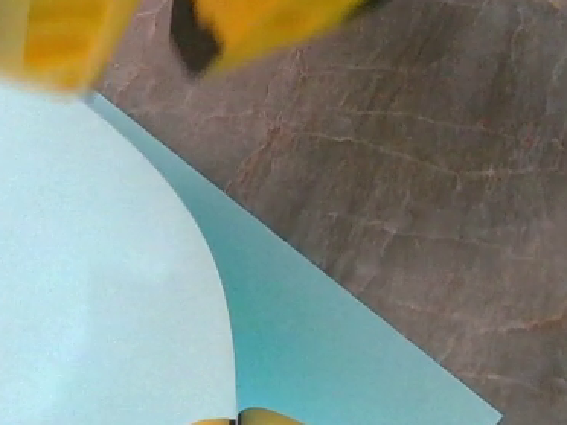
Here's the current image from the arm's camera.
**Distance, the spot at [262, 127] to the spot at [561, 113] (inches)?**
3 inches

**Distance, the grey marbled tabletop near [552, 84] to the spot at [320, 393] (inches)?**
3 inches

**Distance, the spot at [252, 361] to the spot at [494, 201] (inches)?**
3 inches

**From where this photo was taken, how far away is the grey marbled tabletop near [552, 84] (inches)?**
5 inches

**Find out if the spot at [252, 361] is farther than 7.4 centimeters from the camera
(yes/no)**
Yes

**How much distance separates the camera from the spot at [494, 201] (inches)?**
5 inches

